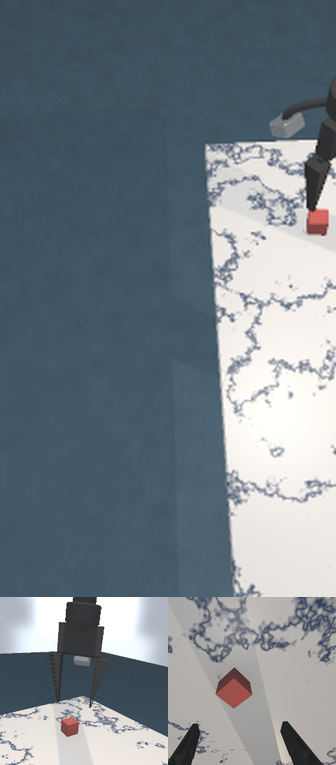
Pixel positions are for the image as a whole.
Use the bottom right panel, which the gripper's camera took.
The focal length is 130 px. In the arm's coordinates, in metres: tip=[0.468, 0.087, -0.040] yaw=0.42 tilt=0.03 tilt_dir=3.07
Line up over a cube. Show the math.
Cube: pixel (233, 688)
Spot straight below the gripper: (239, 696)
Error right in the image ≈ -0.007 m
Error up in the image ≈ 0.011 m
Image right, in the arm's axes = (cos(yaw), sin(yaw)) = (cos(0.42), sin(0.42)) = (0.913, 0.408)
Image up, in the arm's axes = (-sin(yaw), cos(yaw)) = (-0.408, 0.913)
Move = error right · image right + error up · image up = -0.007 · (0.913, 0.408) + 0.011 · (-0.408, 0.913) = (-0.011, 0.007) m
New position = tip + move = (0.468, 0.087) + (-0.011, 0.007) = (0.457, 0.094) m
Distance to move = √((-0.011)² + 0.007²) = 0.013 m
Lined up before moving (within 0.02 m)? 0.013 < 0.02, so yes
